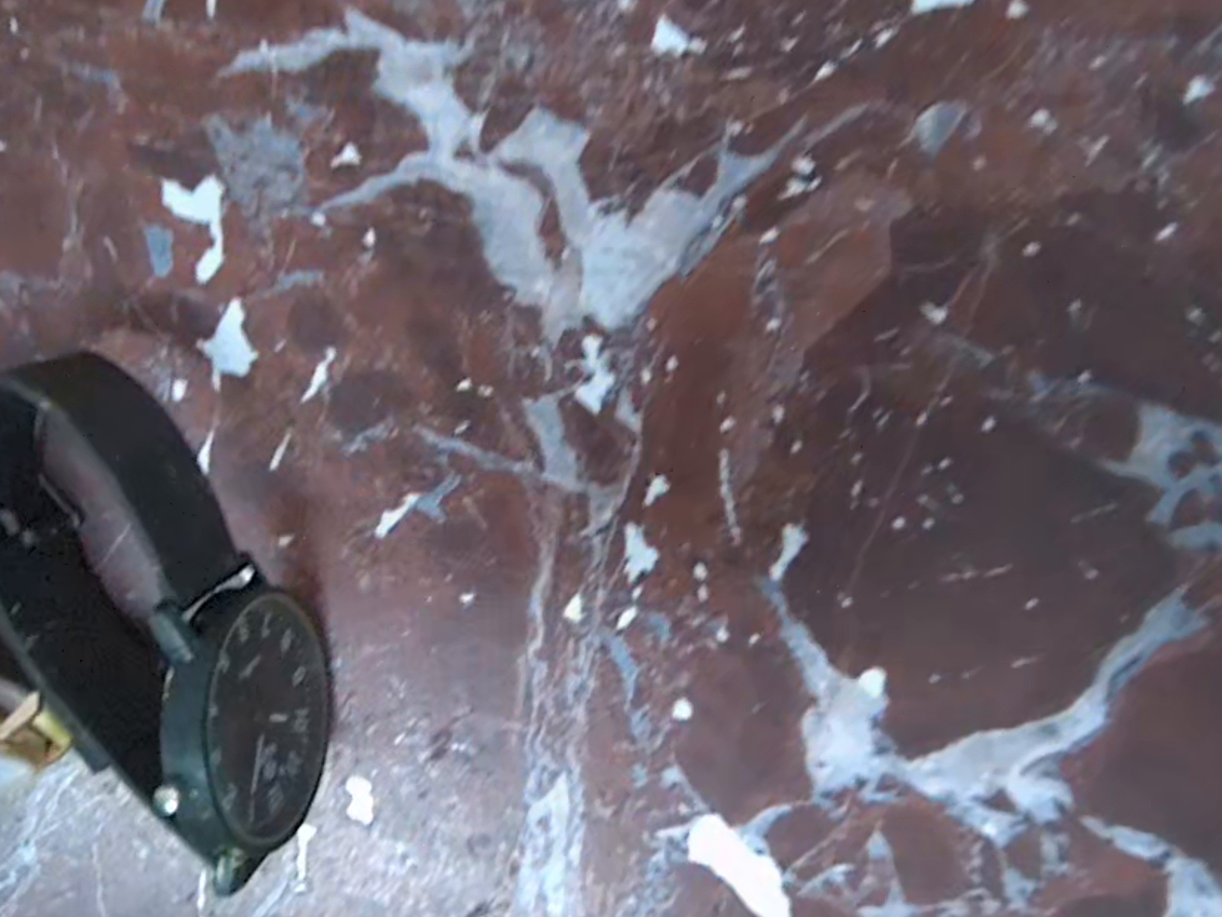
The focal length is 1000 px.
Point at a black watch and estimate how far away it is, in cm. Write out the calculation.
Position in the image: (193, 704)
Edges: (36, 685), (236, 545)
Apparent size = √((236 − 36)² + (685 − 545)²) = 244 px
True size ≈ 3.9 cm
Depth = focal length × true size / apparent size = 1000 × 3.9 / 244 = 16.0 cm
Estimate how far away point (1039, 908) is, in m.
0.20
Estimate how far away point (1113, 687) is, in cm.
19.4
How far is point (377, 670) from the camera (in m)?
0.19
